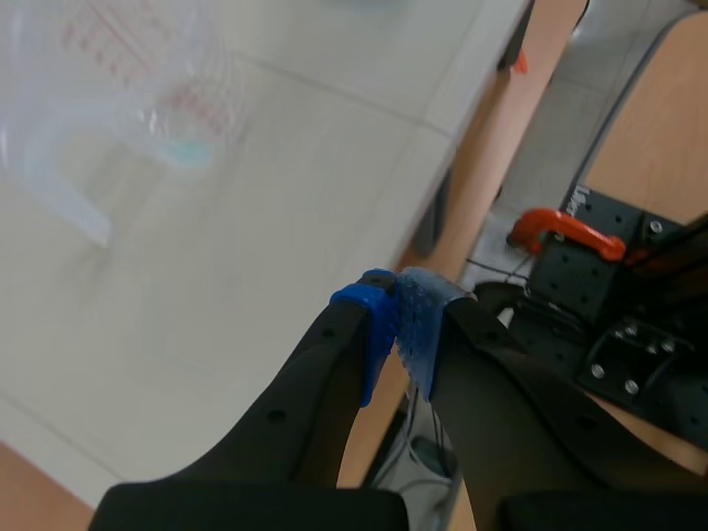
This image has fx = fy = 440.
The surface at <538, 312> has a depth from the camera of 411 mm.
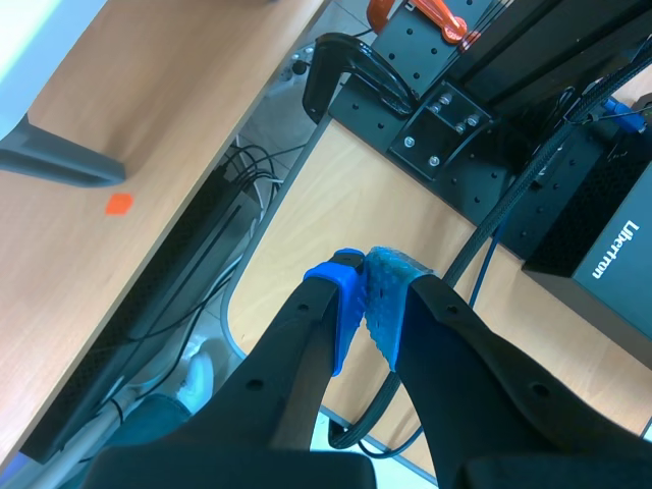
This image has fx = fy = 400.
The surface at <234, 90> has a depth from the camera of 392 mm.
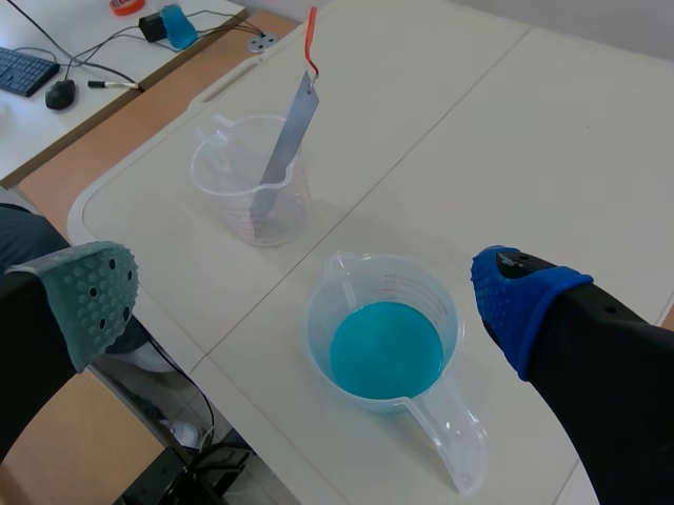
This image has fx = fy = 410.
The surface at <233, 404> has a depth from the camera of 313 mm.
